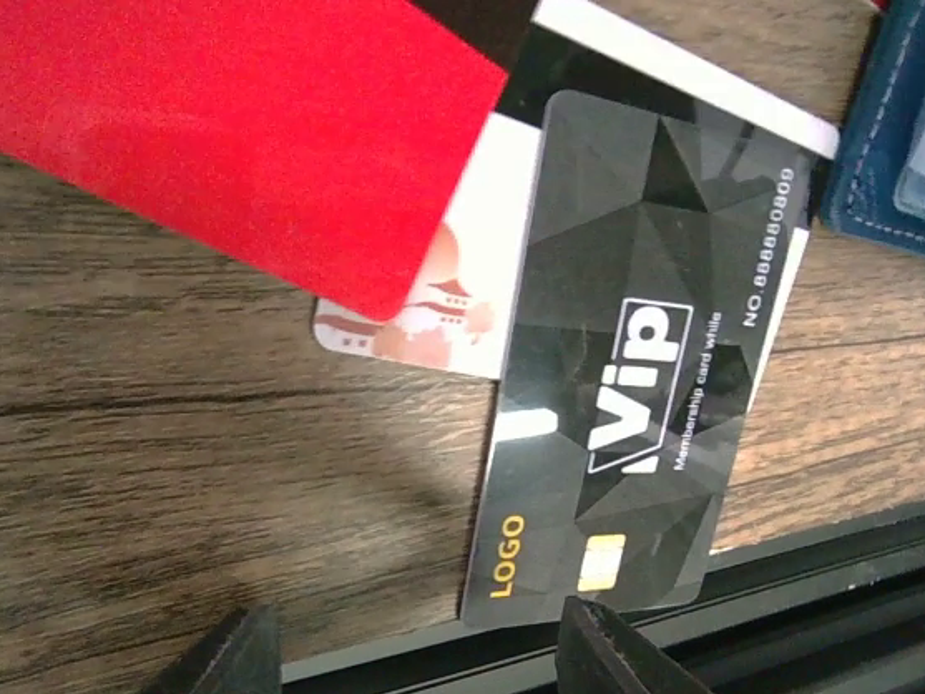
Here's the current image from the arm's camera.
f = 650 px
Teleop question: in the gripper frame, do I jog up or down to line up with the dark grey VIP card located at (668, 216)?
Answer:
up
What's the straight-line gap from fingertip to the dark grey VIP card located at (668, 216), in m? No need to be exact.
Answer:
0.08
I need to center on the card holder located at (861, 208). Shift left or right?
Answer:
right
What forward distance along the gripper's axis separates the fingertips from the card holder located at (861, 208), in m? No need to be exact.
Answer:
0.05
